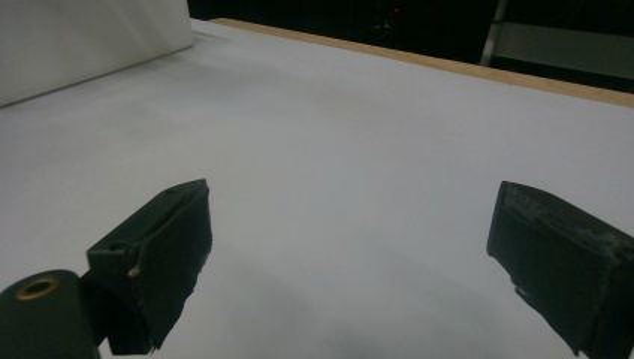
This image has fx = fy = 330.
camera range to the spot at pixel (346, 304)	16.1 cm
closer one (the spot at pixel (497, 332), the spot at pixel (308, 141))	the spot at pixel (497, 332)
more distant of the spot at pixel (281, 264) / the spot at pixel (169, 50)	the spot at pixel (169, 50)
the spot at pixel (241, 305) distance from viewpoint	16.2 cm
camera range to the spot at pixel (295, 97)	34.3 cm
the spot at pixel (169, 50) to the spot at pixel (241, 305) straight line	41.6 cm
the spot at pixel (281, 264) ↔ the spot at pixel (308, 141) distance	12.6 cm
